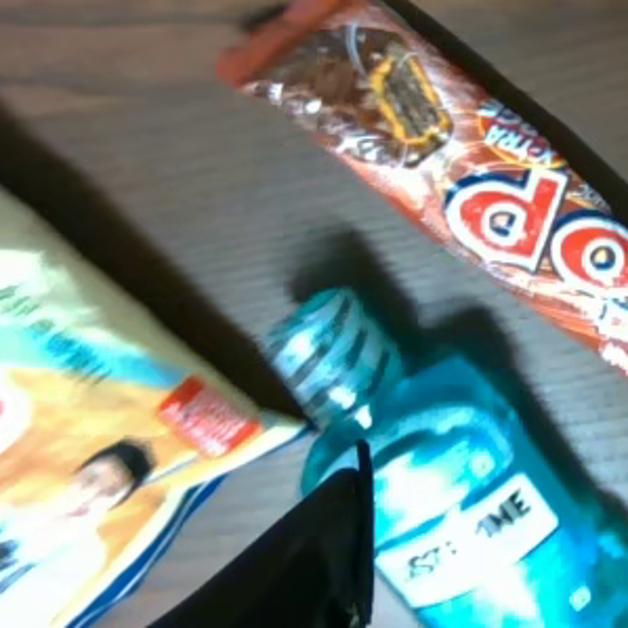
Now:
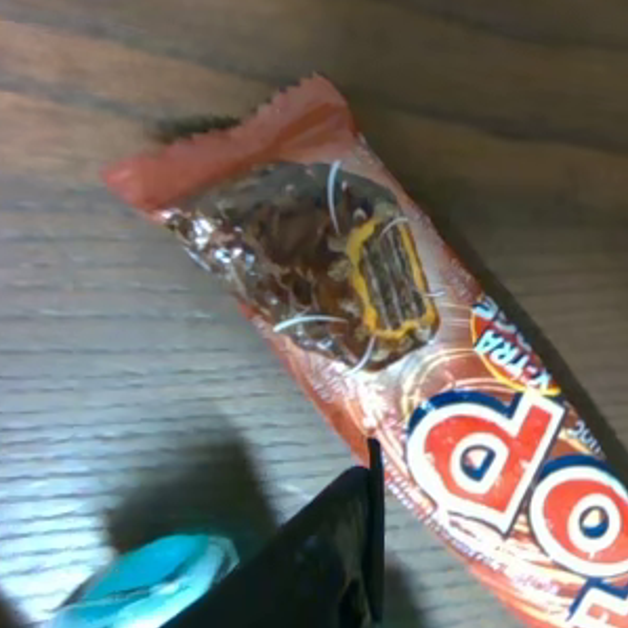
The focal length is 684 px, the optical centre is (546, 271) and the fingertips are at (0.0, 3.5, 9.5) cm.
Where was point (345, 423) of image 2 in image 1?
[404, 209]
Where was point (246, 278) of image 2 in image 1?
[311, 119]
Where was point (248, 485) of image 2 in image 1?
[365, 259]
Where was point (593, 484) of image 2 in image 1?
[598, 230]
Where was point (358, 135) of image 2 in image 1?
out of view
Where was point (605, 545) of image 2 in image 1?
[615, 274]
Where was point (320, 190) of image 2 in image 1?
[343, 47]
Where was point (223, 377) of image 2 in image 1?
[330, 190]
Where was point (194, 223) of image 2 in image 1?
[270, 89]
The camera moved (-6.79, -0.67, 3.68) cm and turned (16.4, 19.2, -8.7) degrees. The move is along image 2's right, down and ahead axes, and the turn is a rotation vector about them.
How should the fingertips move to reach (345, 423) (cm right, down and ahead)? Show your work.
Same point in image 1: (404, 209)
Lens distortion: small
Without the rotation = (404, 209) rotated by (-16.4, -19.2, 8.7) degrees = (130, 369)
Parallax in x = 130 - 345 = -215 px
Pixels from centre = 130 - 546 = -416 px
Depth = (focal length * move right - pixels from centre * move ahead) / parallax = (684 * (-6.79) - (-416) * 3.68) / (-215) = (-4644.36 - (-1530.88)) / (-215) = -3113.48 / (-215) = 14.5 cm
Right of the camera = (x - centre x) * depth / focal length = (345 - 546) * 14.5 / 684 = -4.3 cm
Down from the camera = (y - centre y) * depth / focal length = (423 - 271) * 14.5 / 684 = 3.2 cm
From the fingertips = (right, down, depth) - fingertips = (-4.3, 3.2, 14.5) - (0.0, 3.5, 9.5) = (-4.3, -0.3, 5.0) cm
Between the fingers? no
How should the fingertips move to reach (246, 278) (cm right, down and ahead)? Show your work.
Same point in image 1: (311, 119)
Lens distortion: small
Without the rotation = (311, 119) rotated by (-16.4, -19.2, 8.7) degrees = (39, 250)
Parallax in x = 39 - 246 = -207 px
Pixels from centre = 39 - 546 = -507 px
Depth = (focal length * move right - pixels from centre * move ahead) / parallax = (684 * (-6.79) - (-507) * 3.68) / (-207) = (-4644.36 - (-1865.76)) / (-207) = -2778.6 / (-207) = 13.4 cm
Right of the camera = (x - centre x) * depth / focal length = (246 - 546) * 13.4 / 684 = -5.9 cm
Down from the camera = (y - centre y) * depth / focal length = (278 - 271) * 13.4 / 684 = 0.1 cm
From the fingertips = (right, down, depth) - fingertips = (-5.9, 0.1, 13.4) - (0.0, 3.5, 9.5) = (-5.9, -3.4, 3.9) cm
Between the fingers? no
